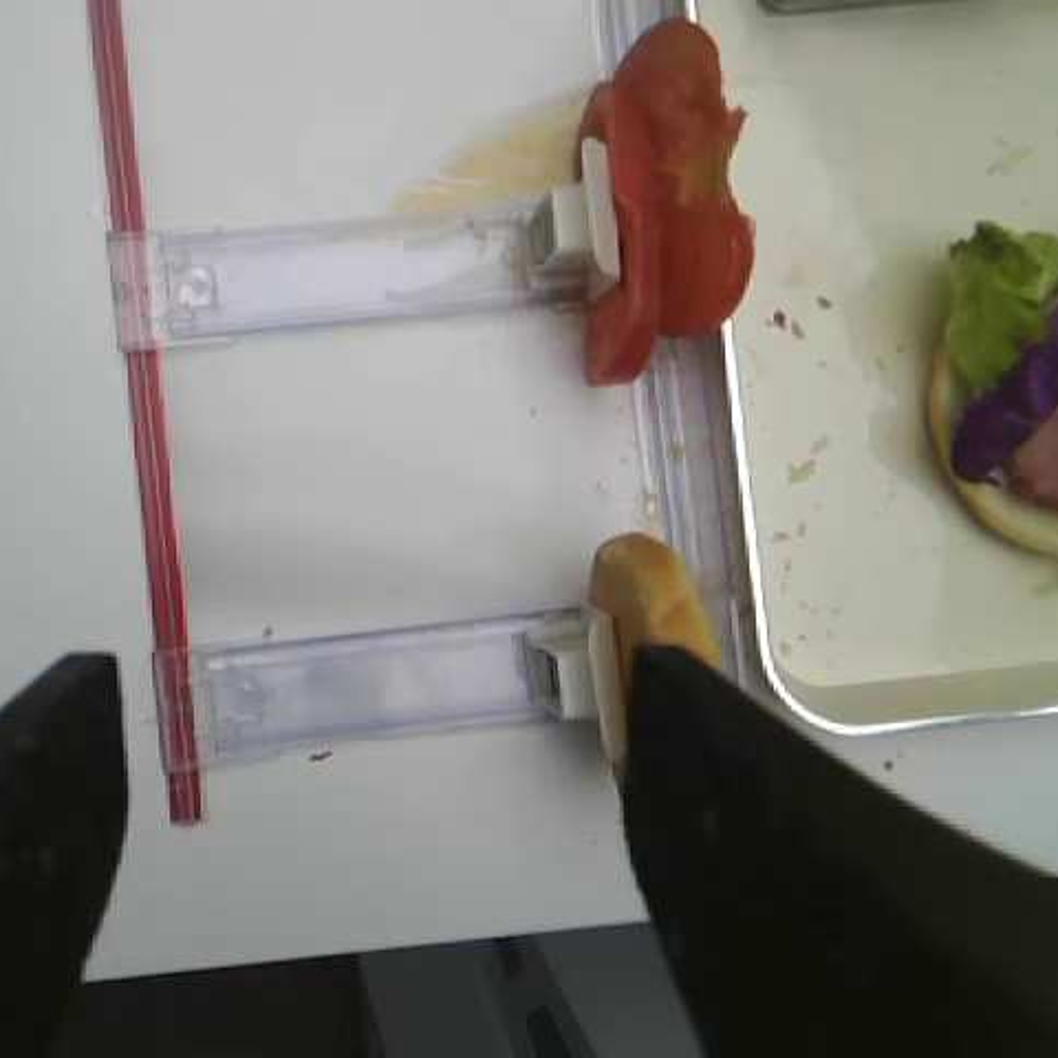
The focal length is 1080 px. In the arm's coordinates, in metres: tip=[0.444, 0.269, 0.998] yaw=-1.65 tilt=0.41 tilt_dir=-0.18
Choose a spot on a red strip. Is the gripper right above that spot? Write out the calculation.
Red strip: at (155, 463)
Where the gripper would land: (336, 588)
Error right in the picture ~ -0.059 m
Error up in the picture ~ 0.040 m
Picture right, in the arm's axes = (cos(yaw), sin(yaw)) = (cos(-1.65), sin(-1.65)) = (-0.079, -0.997)
Picture up, in the arm's axes = (-sin(yaw), cos(yaw)) = (0.997, -0.079)
Move = error right * picture right + error up * picture up = -0.059 * (-0.079, -0.997) + 0.040 * (0.997, -0.079) = (0.045, 0.056) m
New position = tip + move = (0.444, 0.269) + (0.045, 0.056) = (0.489, 0.325) m
Length of the move = sqrt(0.045**2 + 0.056**2) = 0.072 m
Lined up (within 0.02 m)? 0.072 >= 0.02, so no
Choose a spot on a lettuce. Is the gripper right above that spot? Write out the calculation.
Lettuce: at (1001, 274)
Where the gripper would land: (336, 588)
Error right in the picture ~ 0.187 m
Error up in the picture ~ 0.091 m
Picture right, in the arm's axes = (cos(yaw), sin(yaw)) = (cos(-1.65), sin(-1.65)) = (-0.079, -0.997)
Picture up, in the arm's axes = (-sin(yaw), cos(yaw)) = (0.997, -0.079)
Move = error right * picture right + error up * picture up = 0.187 * (-0.079, -0.997) + 0.091 * (0.997, -0.079) = (0.076, -0.194) m
New position = tip + move = (0.444, 0.269) + (0.076, -0.194) = (0.520, 0.075) m
Length of the move = sqrt(0.076**2 + (-0.194)**2) = 0.208 m
Lined up (within 0.02 m)? 0.208 >= 0.02, so no
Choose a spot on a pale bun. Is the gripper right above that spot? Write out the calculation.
Pale bun: at (1041, 530)
Where the gripper would land: (336, 588)
Error right in the picture ~ 0.220 m
Error up in the picture ~ 0.018 m
Picture right, in the arm's axes = (cos(yaw), sin(yaw)) = (cos(-1.65), sin(-1.65)) = (-0.079, -0.997)
Picture up, in the arm's axes = (-sin(yaw), cos(yaw)) = (0.997, -0.079)
Move = error right * picture right + error up * picture up = 0.220 * (-0.079, -0.997) + 0.018 * (0.997, -0.079) = (0.001, -0.221) m
New position = tip + move = (0.444, 0.269) + (0.001, -0.221) = (0.445, 0.048) m
Length of the move = sqrt(0.001**2 + (-0.221)**2) = 0.221 m
Lined up (within 0.02 m)? 0.221 >= 0.02, so no
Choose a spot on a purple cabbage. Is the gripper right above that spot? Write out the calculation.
Purple cabbage: at (1001, 417)
Where the gripper would land: (336, 588)
Error right in the picture ~ 0.199 m
Error up in the picture ~ 0.052 m
Picture right, in the arm's axes = (cos(yaw), sin(yaw)) = (cos(-1.65), sin(-1.65)) = (-0.079, -0.997)
Picture up, in the arm's axes = (-sin(yaw), cos(yaw)) = (0.997, -0.079)
Move = error right * picture right + error up * picture up = 0.199 * (-0.079, -0.997) + 0.052 * (0.997, -0.079) = (0.036, -0.203) m
New position = tip + move = (0.444, 0.269) + (0.036, -0.203) = (0.480, 0.066) m
Length of the move = sqrt(0.036**2 + (-0.203)**2) = 0.206 m
Lined up (within 0.02 m)? 0.206 >= 0.02, so no
